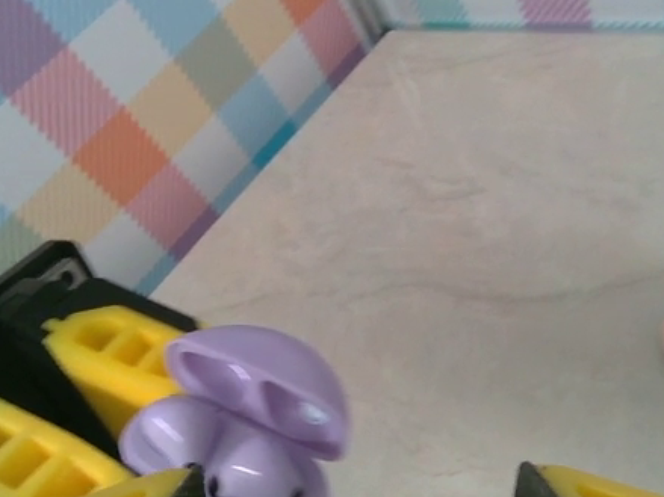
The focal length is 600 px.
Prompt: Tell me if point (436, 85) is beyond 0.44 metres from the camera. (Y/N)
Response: Y

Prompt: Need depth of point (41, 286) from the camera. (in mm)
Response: 167 millimetres

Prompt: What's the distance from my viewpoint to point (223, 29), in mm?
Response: 777 millimetres

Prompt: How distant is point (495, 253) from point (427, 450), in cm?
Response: 18.4 centimetres

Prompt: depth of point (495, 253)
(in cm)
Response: 51.6 centimetres

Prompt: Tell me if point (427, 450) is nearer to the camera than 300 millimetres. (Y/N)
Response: N

